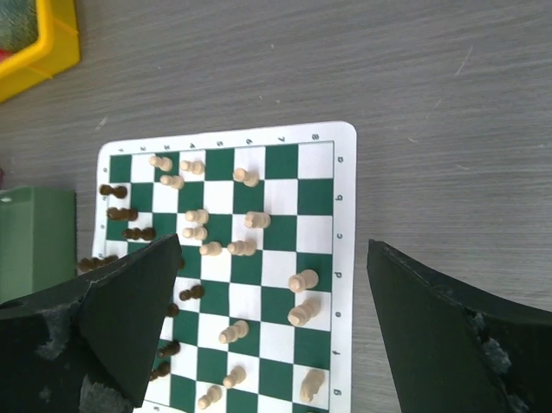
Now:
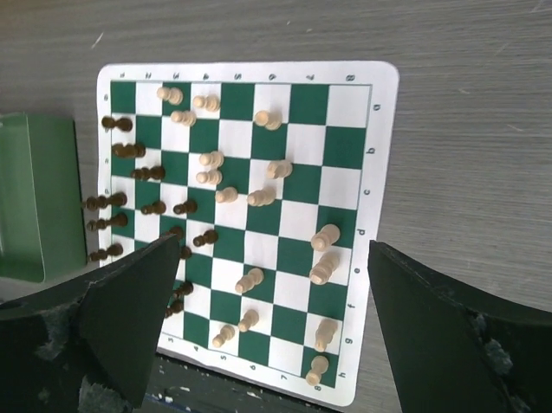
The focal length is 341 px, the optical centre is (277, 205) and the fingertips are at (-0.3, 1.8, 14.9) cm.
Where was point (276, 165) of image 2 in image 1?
[253, 214]
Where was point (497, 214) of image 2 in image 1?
[461, 246]
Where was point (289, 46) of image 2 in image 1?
[262, 115]
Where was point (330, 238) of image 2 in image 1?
[306, 280]
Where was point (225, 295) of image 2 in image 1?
[212, 352]
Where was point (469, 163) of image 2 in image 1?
[427, 201]
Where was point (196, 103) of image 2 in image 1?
[183, 167]
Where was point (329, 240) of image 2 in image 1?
[305, 281]
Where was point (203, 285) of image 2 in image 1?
[190, 343]
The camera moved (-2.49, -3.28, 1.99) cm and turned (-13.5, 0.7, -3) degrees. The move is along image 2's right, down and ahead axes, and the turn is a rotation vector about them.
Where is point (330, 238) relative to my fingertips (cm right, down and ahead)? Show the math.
In image 1: (306, 280)
Lens distortion: small
Corrected for the turn = (306, 280) rotated by (13.5, -0.7, 3) degrees = (299, 200)
Parallax in y = 200 − 238 = -38 px
Pixels from centre = 200 − 205 = -5 px
Depth = (focal length × move down − pixels from centre × move ahead) ÷ parallax = (341 × (-3.28) − (-5) × 1.99) ÷ (-38) = (-1118.48 − (-9.95)) ÷ (-38) = -1108.53 ÷ (-38) = 29.2 cm
Right of the camera = (x − centre x) × depth ÷ focal length = (330 − 277) × 29.2 ÷ 341 = 4.5 cm
Down from the camera = (y − centre y) × depth ÷ focal length = (238 − 205) × 29.2 ÷ 341 = 2.8 cm
From the fingertips = (right, down, depth) − fingertips = (4.5, 2.8, 29.2) − (-0.3, 1.8, 14.9) = (4.8, 1.0, 14.3) cm
Between the fingers? no
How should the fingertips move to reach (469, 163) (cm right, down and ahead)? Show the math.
In image 1: (427, 201)
Lens distortion: small
Corrected for the turn = (427, 201) rotated by (13.5, -0.7, 3) degrees = (428, 127)
Parallax in x = 428 − 469 = -41 px
Pixels from centre = 428 − 277 = 151 px
Depth = (focal length × move right − pixels from centre × move ahead) ÷ parallax = (341 × (-2.49) − 151 × 1.99) ÷ (-41) = (-849.09 − 300.49) ÷ (-41) = -1149.58 ÷ (-41) = 28.0 cm
Right of the camera = (x − centre x) × depth ÷ focal length = (469 − 277) × 28.0 ÷ 341 = 15.8 cm
Down from the camera = (y − centre y) × depth ÷ focal length = (163 − 205) × 28.0 ÷ 341 = -3.4 cm
From the fingertips = (right, down, depth) − fingertips = (15.8, -3.4, 28.0) − (-0.3, 1.8, 14.9) = (16.1, -5.2, 13.1) cm
Between the fingers? no
